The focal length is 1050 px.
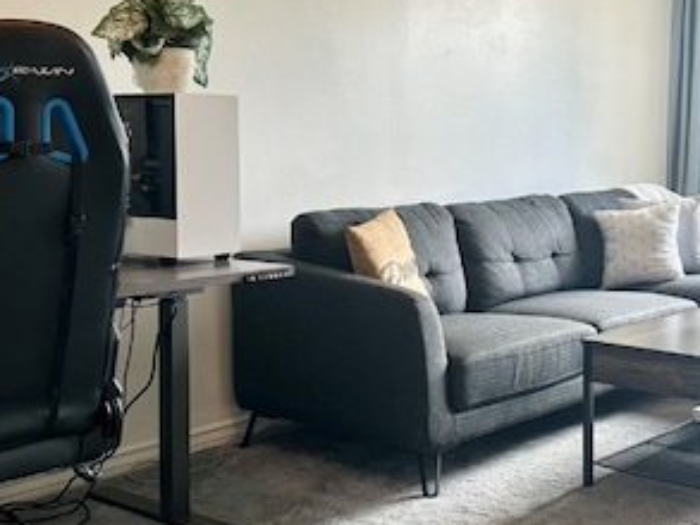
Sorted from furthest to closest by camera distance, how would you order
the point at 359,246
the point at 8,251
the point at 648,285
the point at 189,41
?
the point at 648,285
the point at 359,246
the point at 189,41
the point at 8,251

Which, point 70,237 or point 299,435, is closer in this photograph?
point 70,237

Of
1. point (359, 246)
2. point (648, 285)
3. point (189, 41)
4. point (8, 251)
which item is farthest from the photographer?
point (648, 285)

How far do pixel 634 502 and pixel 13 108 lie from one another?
6.89 feet

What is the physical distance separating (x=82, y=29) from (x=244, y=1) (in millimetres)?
676

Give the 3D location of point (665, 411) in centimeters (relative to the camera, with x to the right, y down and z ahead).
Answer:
(126, 60, 413)

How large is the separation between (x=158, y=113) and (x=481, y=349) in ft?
4.02

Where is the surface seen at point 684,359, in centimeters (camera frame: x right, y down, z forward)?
(98, 29, 303)

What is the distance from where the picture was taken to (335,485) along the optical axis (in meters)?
3.37

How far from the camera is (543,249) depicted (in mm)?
4528

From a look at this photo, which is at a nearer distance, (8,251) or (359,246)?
(8,251)

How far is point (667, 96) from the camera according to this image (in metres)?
6.15

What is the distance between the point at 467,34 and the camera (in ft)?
15.6

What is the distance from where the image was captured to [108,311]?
224cm

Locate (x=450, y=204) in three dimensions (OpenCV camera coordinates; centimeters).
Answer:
(45, -26, 464)

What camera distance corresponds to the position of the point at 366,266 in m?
3.64

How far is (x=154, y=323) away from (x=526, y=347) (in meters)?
1.27

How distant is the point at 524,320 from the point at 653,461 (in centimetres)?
66

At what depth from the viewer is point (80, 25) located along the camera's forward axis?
3.38m

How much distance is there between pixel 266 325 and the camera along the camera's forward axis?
372 centimetres

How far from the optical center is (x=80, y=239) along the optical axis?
2111mm

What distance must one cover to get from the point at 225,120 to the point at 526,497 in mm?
1433

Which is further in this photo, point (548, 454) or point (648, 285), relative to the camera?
point (648, 285)
